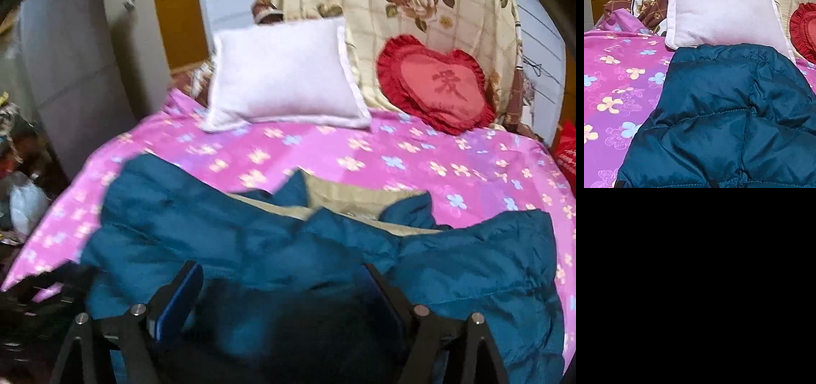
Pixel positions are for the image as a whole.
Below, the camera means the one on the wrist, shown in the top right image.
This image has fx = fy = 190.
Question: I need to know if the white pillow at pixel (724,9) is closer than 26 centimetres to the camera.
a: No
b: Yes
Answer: a

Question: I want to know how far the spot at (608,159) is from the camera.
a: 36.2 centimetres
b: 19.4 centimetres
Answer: b

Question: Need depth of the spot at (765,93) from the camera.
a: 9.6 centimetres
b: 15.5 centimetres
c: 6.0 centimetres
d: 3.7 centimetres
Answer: b

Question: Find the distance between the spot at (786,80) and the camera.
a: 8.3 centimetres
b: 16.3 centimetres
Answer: b

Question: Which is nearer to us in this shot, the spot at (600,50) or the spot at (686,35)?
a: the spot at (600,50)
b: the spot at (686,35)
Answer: a

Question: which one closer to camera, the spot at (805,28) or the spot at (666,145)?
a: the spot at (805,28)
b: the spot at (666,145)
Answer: b

